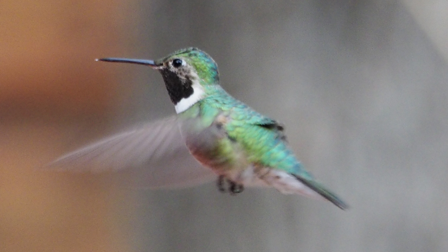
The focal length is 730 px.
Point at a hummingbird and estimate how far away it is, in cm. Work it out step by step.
Pixel: (201, 138)
Edges: (55, 160), (347, 205)
Apparent span = sqrt((347 - 55)**2 + (205 - 160)**2) = 295 px
Real span ~ 8.6 cm
Distance = focal length * real span / apparent span = 730 * 8.6 / 295 = 21.3 cm
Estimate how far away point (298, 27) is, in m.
0.267
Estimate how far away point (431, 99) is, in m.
0.269
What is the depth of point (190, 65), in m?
0.223
